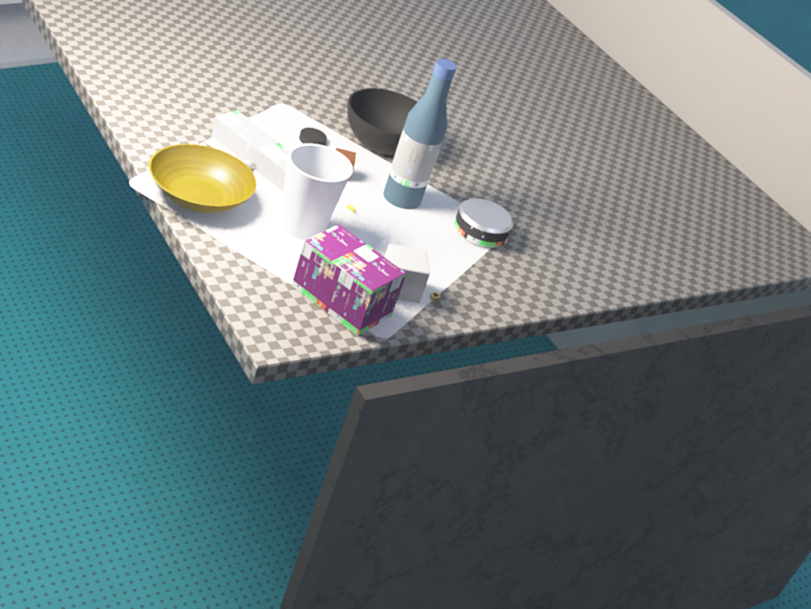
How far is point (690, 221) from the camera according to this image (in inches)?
80.57

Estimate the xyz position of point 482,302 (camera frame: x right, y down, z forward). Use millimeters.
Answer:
(108, -3, 1694)

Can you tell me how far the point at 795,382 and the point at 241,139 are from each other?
0.871m

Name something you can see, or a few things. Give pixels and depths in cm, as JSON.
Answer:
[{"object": "box", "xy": [253, 146], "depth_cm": 177.8}, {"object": "cap", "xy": [312, 136], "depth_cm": 189.2}]

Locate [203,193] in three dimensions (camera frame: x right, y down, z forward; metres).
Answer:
(-0.282, -0.155, 1.702)

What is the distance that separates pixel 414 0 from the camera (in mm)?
2444

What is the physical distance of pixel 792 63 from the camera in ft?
7.018

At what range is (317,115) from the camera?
6.473ft

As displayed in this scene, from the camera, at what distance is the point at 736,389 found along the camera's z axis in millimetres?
1646

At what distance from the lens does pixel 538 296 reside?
5.726 ft

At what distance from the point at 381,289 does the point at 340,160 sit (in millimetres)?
242

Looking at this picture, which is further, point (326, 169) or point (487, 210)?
point (487, 210)

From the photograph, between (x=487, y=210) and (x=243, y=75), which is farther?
(x=243, y=75)

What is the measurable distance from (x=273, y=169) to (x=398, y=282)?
32.0 centimetres

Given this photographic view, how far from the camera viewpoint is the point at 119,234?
2.626 meters

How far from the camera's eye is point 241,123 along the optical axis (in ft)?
5.957

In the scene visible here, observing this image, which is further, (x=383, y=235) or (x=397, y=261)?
(x=383, y=235)

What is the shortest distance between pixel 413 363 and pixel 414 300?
927 mm
